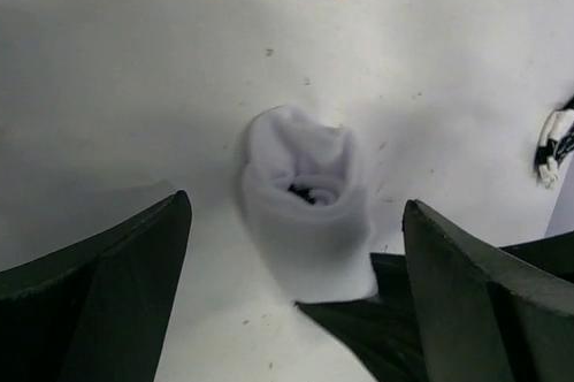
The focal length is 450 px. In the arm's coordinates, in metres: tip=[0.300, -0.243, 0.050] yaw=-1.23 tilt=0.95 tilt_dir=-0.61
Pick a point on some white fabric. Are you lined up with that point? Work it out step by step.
White fabric: at (313, 245)
Spot straight below the gripper: (220, 172)
Error right in the picture: about 0.011 m
Error up in the picture: about -0.022 m
Picture right, in the arm's axes = (cos(yaw), sin(yaw)) = (cos(-1.23), sin(-1.23)) = (0.334, -0.942)
Picture up, in the arm's axes = (-sin(yaw), cos(yaw)) = (0.942, 0.334)
Move = error right * picture right + error up * picture up = 0.011 * (0.334, -0.942) + (-0.022) * (0.942, 0.334) = (-0.017, -0.018) m
Target = tip + move = (0.300, -0.243) + (-0.017, -0.018) = (0.283, -0.261) m
Distance to move = sqrt((-0.017)^2 + (-0.018)^2) = 0.025 m
Lined up (within 0.02 m)? 0.025 >= 0.02, so no
